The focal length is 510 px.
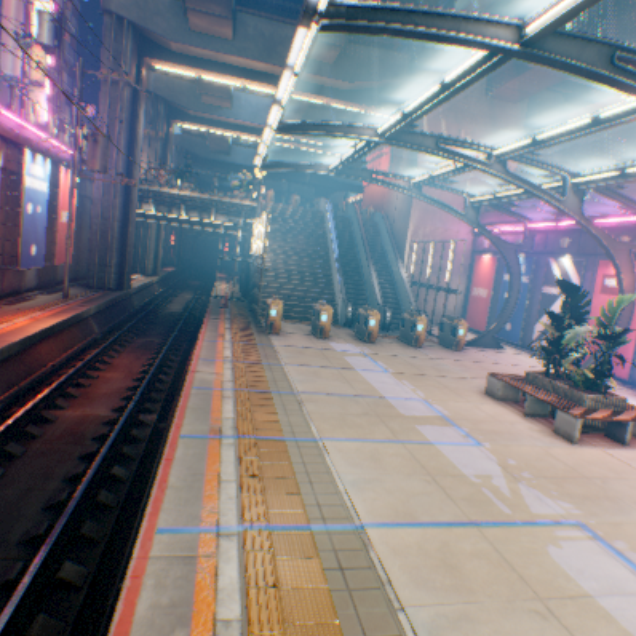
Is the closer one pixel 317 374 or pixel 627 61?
pixel 627 61

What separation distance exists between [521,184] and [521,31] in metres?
8.50

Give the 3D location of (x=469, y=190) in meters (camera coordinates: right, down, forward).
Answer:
(9.29, -7.69, 30.39)

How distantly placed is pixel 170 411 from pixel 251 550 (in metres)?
9.31

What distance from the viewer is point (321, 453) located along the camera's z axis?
8554 millimetres

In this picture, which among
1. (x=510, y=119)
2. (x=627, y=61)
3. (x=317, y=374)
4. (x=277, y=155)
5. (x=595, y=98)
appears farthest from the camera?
(x=277, y=155)

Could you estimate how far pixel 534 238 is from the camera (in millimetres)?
24283

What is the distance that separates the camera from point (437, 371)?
54.4 ft

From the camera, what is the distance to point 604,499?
7.69m

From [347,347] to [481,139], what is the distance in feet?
60.0

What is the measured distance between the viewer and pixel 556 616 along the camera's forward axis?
189 inches

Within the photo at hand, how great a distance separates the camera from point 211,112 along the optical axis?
4108cm

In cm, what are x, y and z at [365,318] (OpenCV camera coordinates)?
(207, 5, 2126)

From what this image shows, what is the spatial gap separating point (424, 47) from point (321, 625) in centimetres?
3314

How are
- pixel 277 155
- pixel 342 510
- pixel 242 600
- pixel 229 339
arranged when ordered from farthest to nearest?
pixel 277 155, pixel 229 339, pixel 342 510, pixel 242 600

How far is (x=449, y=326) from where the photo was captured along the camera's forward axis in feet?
72.5

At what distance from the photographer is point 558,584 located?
5.34 metres

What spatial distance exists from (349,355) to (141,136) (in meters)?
19.6

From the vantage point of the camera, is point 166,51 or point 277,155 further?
point 277,155

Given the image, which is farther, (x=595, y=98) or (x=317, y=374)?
(x=595, y=98)

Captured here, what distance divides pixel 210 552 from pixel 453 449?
523 cm

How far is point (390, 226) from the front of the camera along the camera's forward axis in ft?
109

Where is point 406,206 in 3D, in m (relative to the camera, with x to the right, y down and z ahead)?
(5.53, -6.73, 30.81)
